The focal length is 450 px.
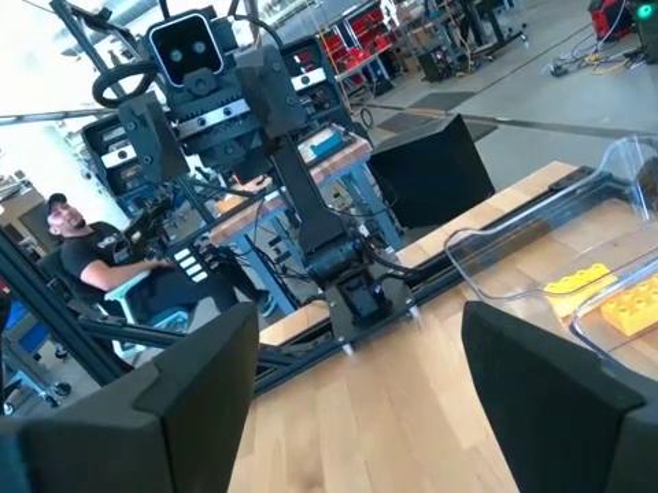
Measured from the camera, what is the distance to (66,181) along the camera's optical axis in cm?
423.1

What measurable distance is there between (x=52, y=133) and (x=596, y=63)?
15.993 feet

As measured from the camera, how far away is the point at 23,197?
405.1 cm

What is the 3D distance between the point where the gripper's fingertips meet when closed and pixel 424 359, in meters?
0.436

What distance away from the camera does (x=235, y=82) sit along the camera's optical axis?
34.7cm

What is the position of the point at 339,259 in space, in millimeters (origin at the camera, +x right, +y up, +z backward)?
(14, -17, -591)

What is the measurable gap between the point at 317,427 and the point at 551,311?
291 mm

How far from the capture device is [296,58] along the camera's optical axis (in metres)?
0.355

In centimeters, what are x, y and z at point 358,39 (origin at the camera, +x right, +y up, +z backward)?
(33.2, 233.8, -492.1)

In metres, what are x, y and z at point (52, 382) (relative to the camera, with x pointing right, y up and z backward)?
(-2.206, -1.089, -3.478)

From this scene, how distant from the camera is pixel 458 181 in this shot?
7.717 feet

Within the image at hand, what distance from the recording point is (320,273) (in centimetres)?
59.6

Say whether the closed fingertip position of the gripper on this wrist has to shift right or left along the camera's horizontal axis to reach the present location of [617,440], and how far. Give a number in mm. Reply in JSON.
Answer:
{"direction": "right", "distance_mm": 29}

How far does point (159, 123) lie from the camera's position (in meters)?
0.323

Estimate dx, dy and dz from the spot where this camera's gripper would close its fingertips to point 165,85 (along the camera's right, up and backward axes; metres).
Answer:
(-0.137, 0.143, -0.229)

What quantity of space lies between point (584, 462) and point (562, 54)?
16.147 ft

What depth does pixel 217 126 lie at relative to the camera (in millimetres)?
358

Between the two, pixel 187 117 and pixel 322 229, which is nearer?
pixel 187 117

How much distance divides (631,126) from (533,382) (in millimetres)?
2947

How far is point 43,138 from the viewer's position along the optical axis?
4123 mm

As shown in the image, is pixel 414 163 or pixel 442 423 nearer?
pixel 442 423

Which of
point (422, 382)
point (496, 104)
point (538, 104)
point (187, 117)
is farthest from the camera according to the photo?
point (496, 104)

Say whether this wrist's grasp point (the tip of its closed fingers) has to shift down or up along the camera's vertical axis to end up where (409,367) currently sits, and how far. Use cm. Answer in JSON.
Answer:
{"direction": "down", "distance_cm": 12.4}

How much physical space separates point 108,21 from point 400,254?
1990 millimetres

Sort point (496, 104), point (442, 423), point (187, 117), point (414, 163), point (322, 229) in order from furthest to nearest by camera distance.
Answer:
point (496, 104)
point (414, 163)
point (322, 229)
point (442, 423)
point (187, 117)

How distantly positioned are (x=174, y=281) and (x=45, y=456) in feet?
6.428

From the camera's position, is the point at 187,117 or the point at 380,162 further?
the point at 380,162
